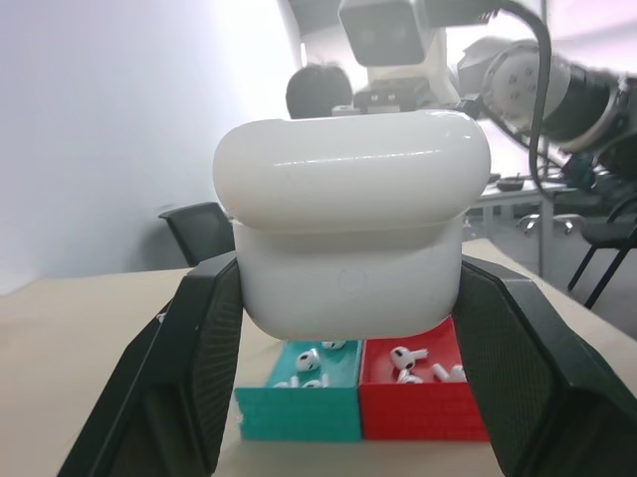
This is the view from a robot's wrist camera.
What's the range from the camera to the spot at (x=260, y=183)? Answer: It's about 7.2 centimetres away.
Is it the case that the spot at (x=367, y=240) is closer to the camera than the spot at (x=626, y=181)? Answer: yes
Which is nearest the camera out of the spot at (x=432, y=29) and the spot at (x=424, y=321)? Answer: The nearer one is the spot at (x=424, y=321).
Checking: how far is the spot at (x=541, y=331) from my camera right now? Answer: Roughly 6.3 centimetres from the viewpoint.
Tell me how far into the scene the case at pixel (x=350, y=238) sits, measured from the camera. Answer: Depth: 8.3 centimetres.
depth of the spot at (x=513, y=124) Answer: About 28.5 centimetres from the camera.
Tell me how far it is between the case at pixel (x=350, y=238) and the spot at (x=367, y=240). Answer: 0.4 centimetres or so.
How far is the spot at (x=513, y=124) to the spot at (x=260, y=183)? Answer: They're about 27.3 centimetres apart.
